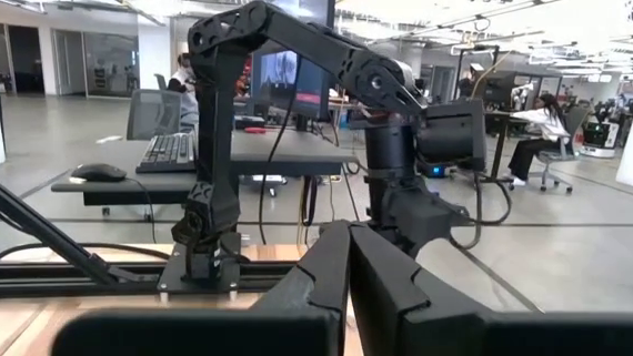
sensor-to-point x=558, y=8 distance: 4.97 m
further back: point x=149, y=115 or point x=592, y=83: Point x=592, y=83
distance from camera to point x=615, y=115: 5.46 m
camera proximity point x=524, y=241 vs point x=624, y=17: Point x=524, y=241
